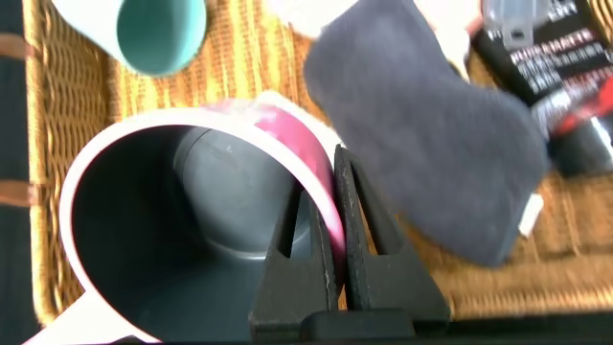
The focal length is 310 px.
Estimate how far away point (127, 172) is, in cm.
9.4
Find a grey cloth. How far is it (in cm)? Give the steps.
Pixel: (427, 125)
Edges: (322, 30), (521, 215)
Apparent span = sqrt((521 - 322)**2 + (215 - 30)**2) = 272 px
Actual span ~ 16.1 cm
Depth = focal length * actual span / apparent span = 310 * 16.1 / 272 = 18.3 cm
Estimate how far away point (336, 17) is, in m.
0.180
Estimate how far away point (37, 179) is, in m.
0.212
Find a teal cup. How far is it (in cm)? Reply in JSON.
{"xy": [161, 34], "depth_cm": 25.9}
